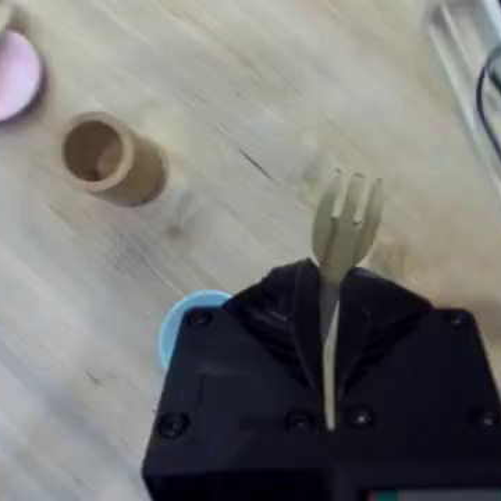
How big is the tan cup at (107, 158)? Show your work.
Physical size ~ 7.8 cm
Endpoints: (63, 136), (162, 186)
Apparent size = sqrt((162 - 63)**2 + (186 - 136)**2) = 111 px
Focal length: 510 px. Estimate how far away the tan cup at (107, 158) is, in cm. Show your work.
Distance from the camera = focal length * physical size / apparent size = 510 * 7.8 / 111 = 35.8 cm
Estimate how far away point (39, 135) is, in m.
0.415
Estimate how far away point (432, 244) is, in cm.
40.5
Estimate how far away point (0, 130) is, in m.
0.415
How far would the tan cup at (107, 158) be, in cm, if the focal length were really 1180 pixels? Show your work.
Distance from the camera = focal length * physical size / apparent size = 1180 * 7.8 / 111 = 82.9 cm
